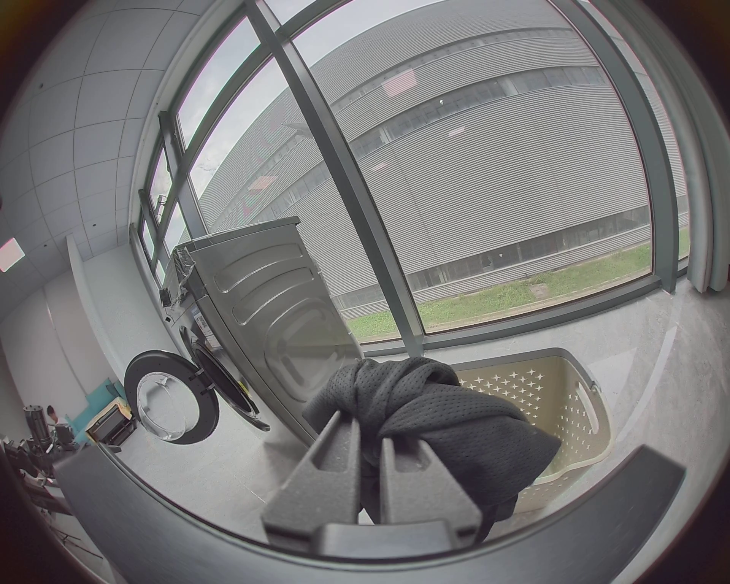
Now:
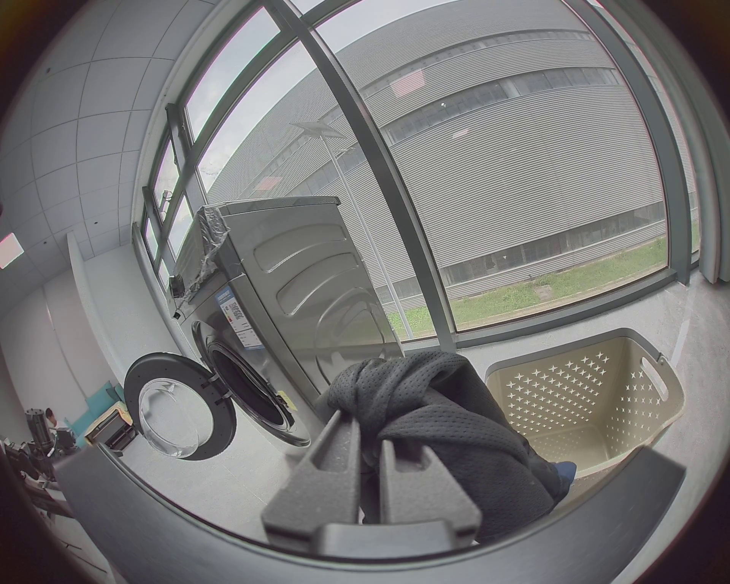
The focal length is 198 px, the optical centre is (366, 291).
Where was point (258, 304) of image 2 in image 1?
[218, 317]
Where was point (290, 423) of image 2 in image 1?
[255, 410]
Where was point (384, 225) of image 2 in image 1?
[353, 234]
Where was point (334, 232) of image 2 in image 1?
[290, 251]
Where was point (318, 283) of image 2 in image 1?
[270, 297]
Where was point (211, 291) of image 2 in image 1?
[187, 305]
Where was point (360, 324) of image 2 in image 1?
[312, 329]
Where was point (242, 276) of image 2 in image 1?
[205, 297]
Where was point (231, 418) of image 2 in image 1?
[214, 406]
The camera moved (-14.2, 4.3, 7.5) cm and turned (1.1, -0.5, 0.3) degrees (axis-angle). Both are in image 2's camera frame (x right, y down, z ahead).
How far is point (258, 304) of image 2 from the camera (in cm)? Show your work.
In image 1: (218, 317)
Lens distortion: too large to triangulate
Depth ≈ 28.2 cm
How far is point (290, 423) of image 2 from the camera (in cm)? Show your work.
In image 1: (255, 410)
Lens distortion: too large to triangulate
Depth ≈ 42.0 cm
